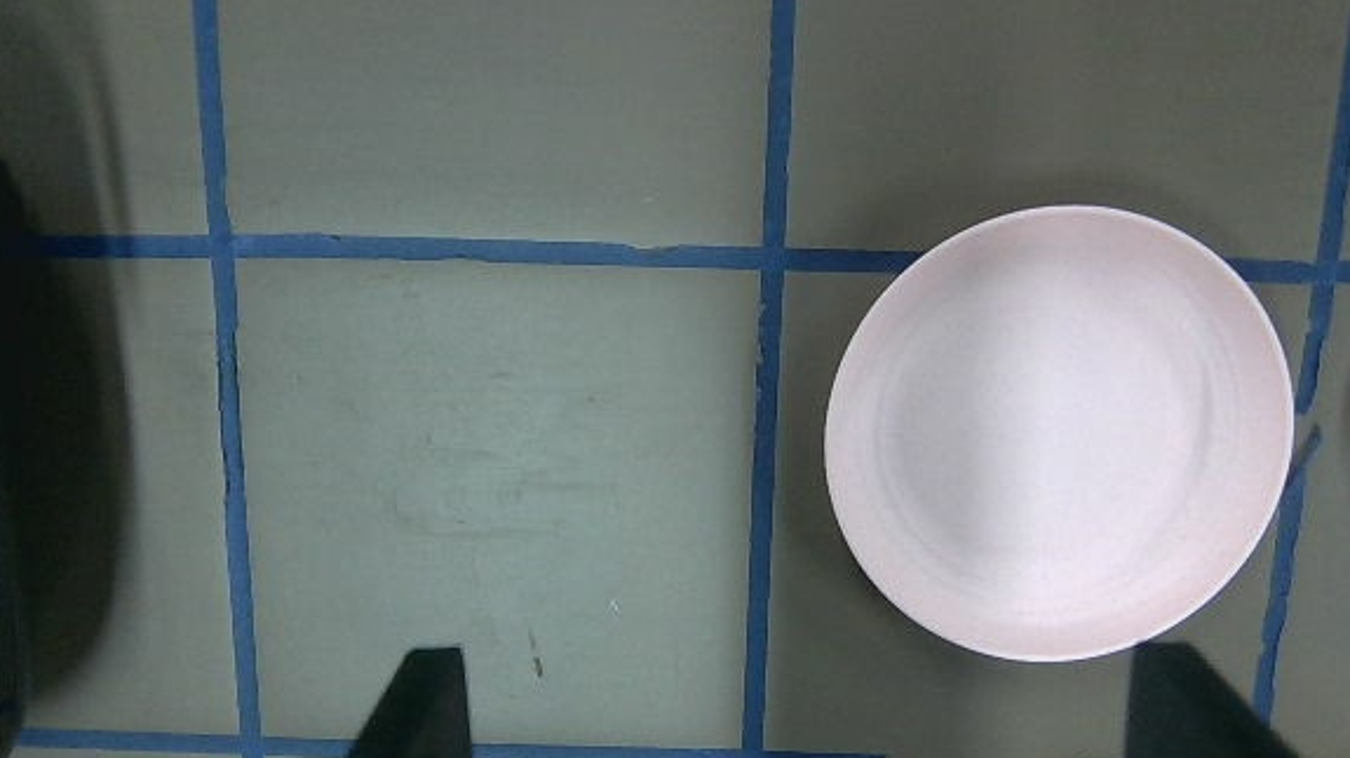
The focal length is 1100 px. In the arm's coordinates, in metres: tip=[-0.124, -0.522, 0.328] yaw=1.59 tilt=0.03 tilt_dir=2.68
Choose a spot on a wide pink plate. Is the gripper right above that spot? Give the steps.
Wide pink plate: pixel (1060, 409)
Going straight down, the gripper lands at: (750, 359)
Gap right in the picture ≈ 0.136 m
Gap up in the picture ≈ -0.025 m
Picture right, in the arm's axes = (cos(yaw), sin(yaw)) = (cos(1.59), sin(1.59)) = (-0.019, 1.000)
Picture up, in the arm's axes = (-sin(yaw), cos(yaw)) = (-1.000, -0.019)
Move = gap right × picture right + gap up × picture up = 0.136 × (-0.019, 1.000) + (-0.025) × (-1.000, -0.019) = (0.022, 0.136) m
Goal = tip + move = (-0.124, -0.522) + (0.022, 0.136) = (-0.102, -0.386) m
Distance to move = √(0.022² + 0.136²) = 0.138 m
Lined up (within 0.02 m)? 0.138 ≥ 0.02, so no
